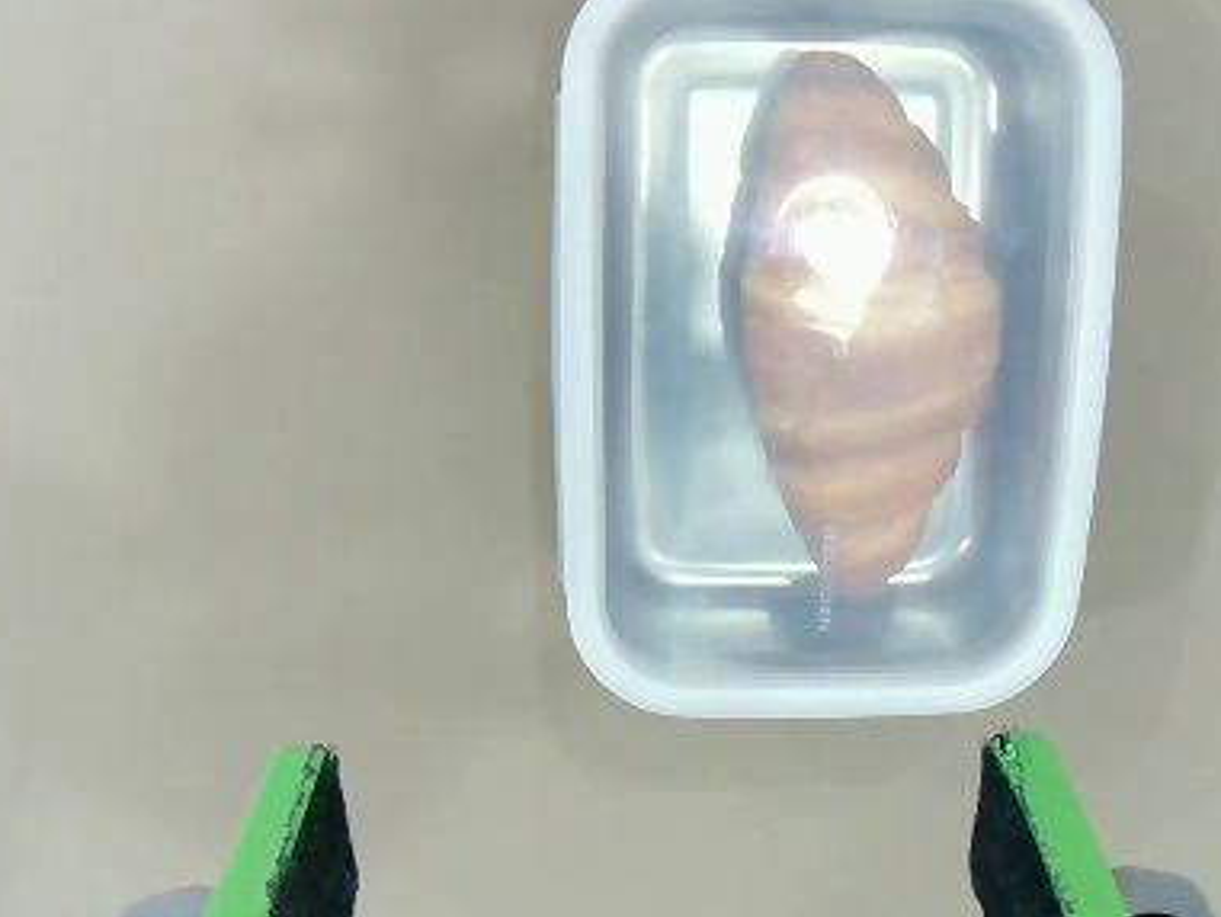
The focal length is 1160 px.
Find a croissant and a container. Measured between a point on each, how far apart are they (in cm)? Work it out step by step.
Croissant: pixel (863, 306), depth ≈ 28.1 cm
Container: pixel (706, 610), depth ≈ 35.1 cm
Offset in the image plane ≈ 9.1 cm
Depth offset = 35.1 - 28.1 = 7.0 cm
Total distance = √(offset in the image plane² + depth offset²) = √(9.1² + 7.0²) = 11.5 cm
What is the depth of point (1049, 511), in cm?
30.5
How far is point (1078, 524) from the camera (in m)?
0.296
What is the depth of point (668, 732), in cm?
36.4
